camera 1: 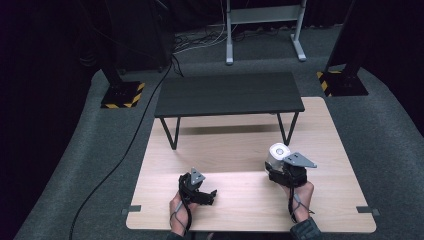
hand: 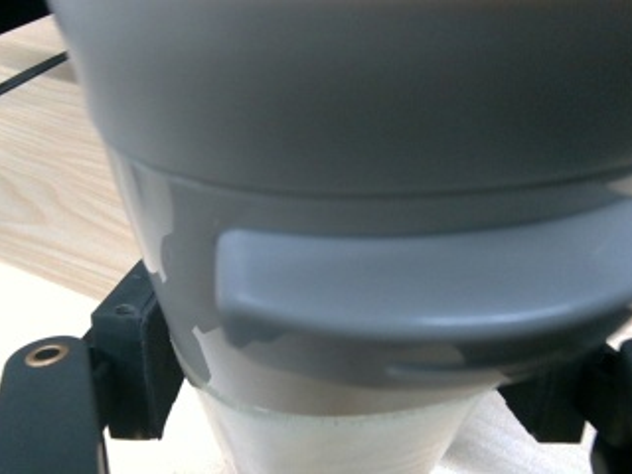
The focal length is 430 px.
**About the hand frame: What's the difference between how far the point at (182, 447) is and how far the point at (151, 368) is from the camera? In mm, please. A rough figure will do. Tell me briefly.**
Roughly 91 millimetres.

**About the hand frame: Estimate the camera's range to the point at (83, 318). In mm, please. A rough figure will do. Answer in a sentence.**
I'd estimate 201 millimetres.

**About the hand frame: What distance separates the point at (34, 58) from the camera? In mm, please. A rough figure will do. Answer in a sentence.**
It's roughly 414 millimetres from the lens.

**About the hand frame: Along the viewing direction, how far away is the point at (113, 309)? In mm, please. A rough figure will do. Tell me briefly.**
Roughly 73 millimetres.

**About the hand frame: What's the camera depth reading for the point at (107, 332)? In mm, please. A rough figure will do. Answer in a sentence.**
That's 71 millimetres.

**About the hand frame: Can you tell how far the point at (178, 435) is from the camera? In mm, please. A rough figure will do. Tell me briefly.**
Roughly 166 millimetres.

